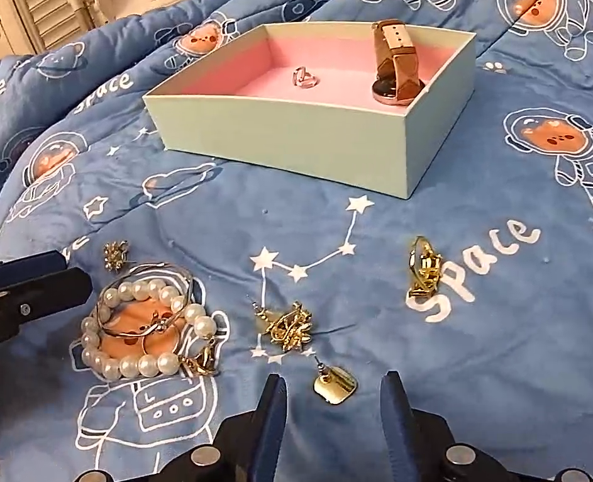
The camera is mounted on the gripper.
- Pixel column 541, row 0 — depth?
- 244 mm
- how much further is pixel column 502, row 248 than pixel column 584, row 469 from the cam
- 69 mm
- What is the direct line distance between pixel column 584, row 469 and pixel column 402, row 444?
- 78 mm
- how far away is pixel column 117, row 39 from the camera in this shot
- 348 mm
- Checking: how far is pixel column 55, row 175 from my camera right now?
- 294 mm
- the depth at pixel column 573, row 125?
- 210 mm
- What depth does the camera see pixel column 402, row 444 at?
- 76 mm
